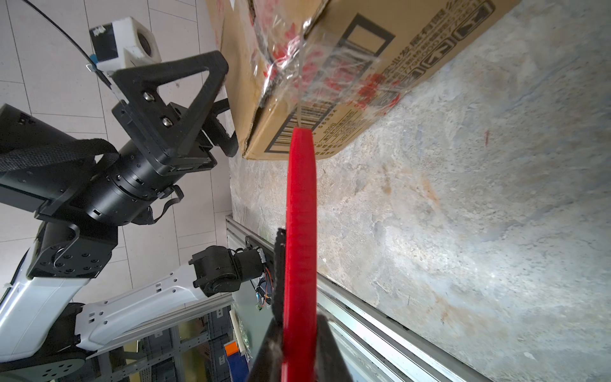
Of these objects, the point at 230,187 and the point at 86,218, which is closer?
the point at 86,218

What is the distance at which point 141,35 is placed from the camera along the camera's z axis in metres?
0.212

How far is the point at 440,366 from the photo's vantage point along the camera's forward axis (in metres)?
0.200

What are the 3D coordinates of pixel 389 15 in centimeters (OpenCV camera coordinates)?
(5.0, -9.4, 11.3)

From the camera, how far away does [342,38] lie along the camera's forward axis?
0.386 ft

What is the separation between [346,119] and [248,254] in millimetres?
372

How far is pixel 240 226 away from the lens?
0.644m

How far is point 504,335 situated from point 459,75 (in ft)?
0.612

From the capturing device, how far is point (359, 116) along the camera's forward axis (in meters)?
0.199

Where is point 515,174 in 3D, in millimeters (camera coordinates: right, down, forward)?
(151, -21, 146)

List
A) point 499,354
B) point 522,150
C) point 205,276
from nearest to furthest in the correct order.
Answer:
1. point 522,150
2. point 499,354
3. point 205,276

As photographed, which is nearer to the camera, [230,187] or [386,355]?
[386,355]

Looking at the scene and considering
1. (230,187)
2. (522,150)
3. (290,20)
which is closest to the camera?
(290,20)

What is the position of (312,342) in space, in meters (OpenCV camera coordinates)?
(0.006, 0.042, 0.072)

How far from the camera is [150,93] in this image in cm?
16.8

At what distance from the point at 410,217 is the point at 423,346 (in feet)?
0.398

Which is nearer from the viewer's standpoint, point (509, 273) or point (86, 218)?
point (509, 273)

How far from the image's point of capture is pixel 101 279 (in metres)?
0.609

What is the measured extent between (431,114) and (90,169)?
12.52 inches

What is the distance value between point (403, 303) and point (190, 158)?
255 millimetres

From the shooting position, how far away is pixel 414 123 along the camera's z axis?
0.197m

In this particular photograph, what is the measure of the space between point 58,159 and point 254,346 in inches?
25.34

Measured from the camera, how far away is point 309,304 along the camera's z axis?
2.88 inches
